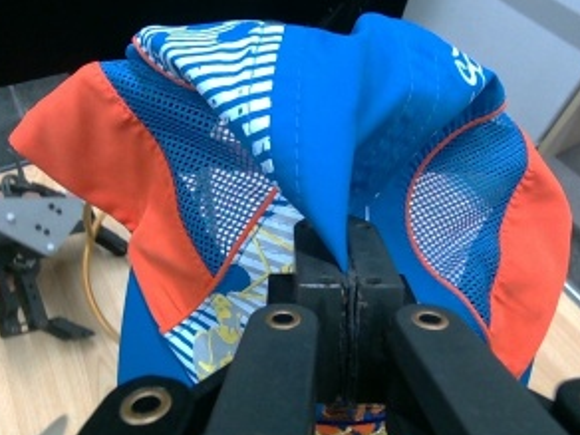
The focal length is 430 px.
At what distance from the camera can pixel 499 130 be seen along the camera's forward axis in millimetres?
133

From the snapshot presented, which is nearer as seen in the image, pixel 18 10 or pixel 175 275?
pixel 175 275

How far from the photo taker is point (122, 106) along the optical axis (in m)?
0.133

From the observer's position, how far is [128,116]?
13.5cm

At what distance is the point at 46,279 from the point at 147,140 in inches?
14.86

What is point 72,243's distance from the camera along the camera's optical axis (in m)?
0.472

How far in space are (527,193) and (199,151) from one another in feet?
0.346

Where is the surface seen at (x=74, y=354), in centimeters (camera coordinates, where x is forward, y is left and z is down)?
(39.9, 20.0, 12.7)

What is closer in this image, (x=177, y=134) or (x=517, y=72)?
(x=177, y=134)

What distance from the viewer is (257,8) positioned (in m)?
1.564

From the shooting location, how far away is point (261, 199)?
129 mm

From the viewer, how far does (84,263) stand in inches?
17.27

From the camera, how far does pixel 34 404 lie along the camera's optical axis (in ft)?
1.215

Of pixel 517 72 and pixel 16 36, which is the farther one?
pixel 517 72

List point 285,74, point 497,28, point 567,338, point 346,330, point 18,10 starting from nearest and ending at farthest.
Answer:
1. point 346,330
2. point 285,74
3. point 567,338
4. point 18,10
5. point 497,28

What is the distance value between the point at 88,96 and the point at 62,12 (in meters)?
1.438

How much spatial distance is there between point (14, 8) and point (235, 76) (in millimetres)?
1465

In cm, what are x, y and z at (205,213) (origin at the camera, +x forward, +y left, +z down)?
(13.6, 2.6, -0.1)

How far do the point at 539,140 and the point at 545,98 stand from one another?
0.472 ft

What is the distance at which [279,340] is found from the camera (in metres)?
0.065

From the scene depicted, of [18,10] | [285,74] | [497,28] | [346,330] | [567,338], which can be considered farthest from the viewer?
[497,28]

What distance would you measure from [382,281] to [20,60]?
1621 mm

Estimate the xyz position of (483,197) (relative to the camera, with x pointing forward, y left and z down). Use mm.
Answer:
(136, -62, -6)
